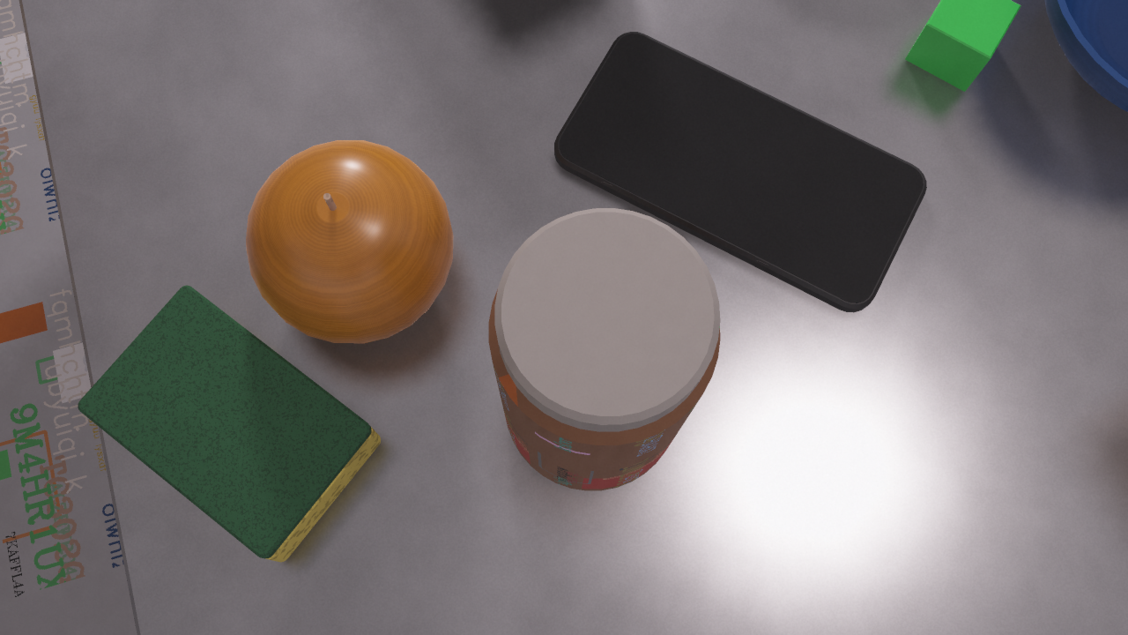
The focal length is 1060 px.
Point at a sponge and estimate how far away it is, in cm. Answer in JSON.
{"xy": [230, 424], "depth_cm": 39.5}
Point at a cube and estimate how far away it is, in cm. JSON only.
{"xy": [961, 38], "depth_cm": 44.2}
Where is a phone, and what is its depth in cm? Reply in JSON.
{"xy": [742, 170], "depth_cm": 44.8}
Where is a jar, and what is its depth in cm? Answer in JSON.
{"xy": [602, 345], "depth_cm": 29.5}
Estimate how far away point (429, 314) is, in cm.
43.8
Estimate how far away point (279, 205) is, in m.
0.378
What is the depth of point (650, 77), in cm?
46.0
